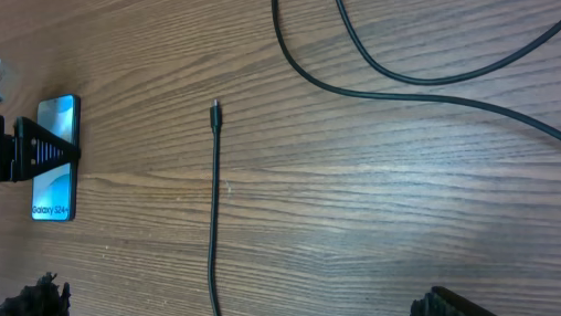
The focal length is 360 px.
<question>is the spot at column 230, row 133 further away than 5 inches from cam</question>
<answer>yes</answer>
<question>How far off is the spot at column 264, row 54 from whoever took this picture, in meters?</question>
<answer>It's 0.346 meters away.</answer>
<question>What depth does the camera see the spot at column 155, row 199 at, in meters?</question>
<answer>0.372 meters, roughly.</answer>
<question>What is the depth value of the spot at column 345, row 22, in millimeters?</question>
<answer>Looks like 319 millimeters.</answer>
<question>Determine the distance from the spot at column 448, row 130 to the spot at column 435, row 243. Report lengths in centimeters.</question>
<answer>Best guess: 8.5 centimeters.</answer>
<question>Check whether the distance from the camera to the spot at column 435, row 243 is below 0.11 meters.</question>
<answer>no</answer>
